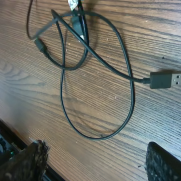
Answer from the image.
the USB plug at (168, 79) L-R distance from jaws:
Right by 6.2cm.
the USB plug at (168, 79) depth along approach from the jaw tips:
6.6cm.
